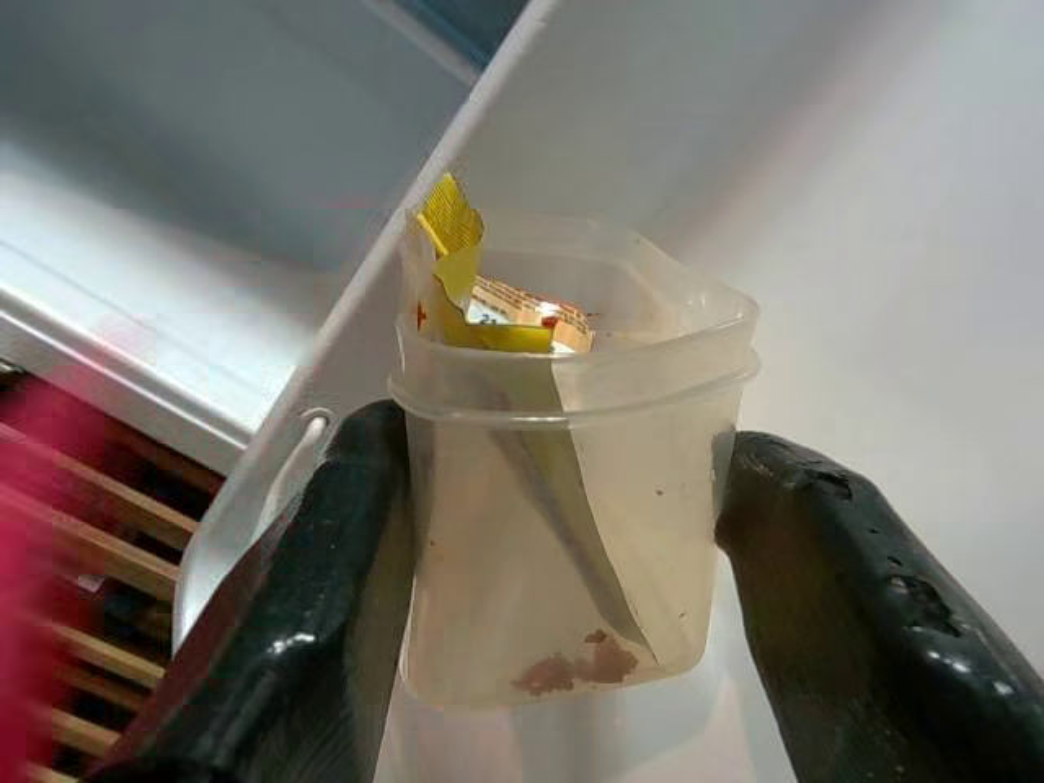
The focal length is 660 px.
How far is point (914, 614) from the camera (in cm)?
6.0
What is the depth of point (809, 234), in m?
0.13
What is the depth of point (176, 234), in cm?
39.7
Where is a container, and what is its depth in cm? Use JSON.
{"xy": [571, 472], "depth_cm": 8.5}
